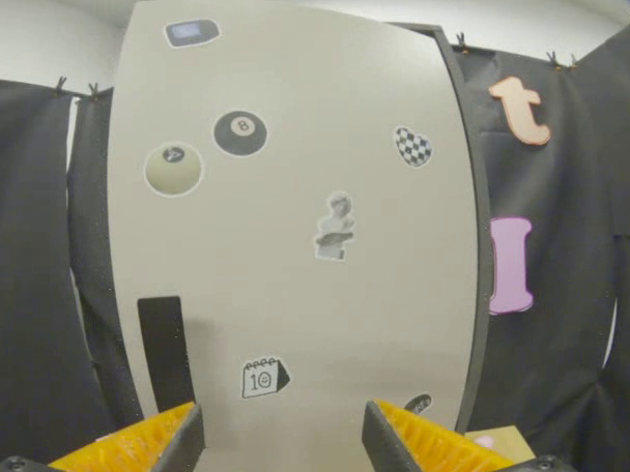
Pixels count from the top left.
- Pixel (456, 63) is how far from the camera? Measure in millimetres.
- 351 millimetres.
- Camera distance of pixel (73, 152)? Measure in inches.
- 37.2 inches.
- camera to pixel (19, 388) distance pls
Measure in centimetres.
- 61.9 centimetres.
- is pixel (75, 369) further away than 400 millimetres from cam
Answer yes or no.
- Yes.
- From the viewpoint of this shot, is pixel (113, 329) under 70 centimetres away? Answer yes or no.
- No.
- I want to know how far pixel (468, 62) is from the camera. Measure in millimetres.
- 881 millimetres.
